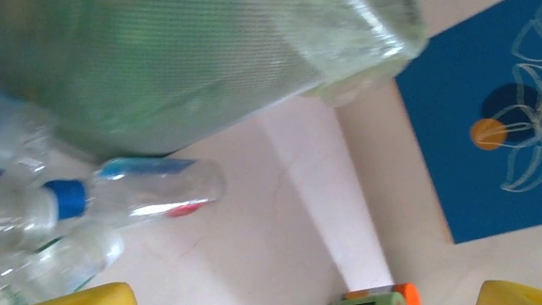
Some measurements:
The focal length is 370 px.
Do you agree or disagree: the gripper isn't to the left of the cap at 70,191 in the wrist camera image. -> agree
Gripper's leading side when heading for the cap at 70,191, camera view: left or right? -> left
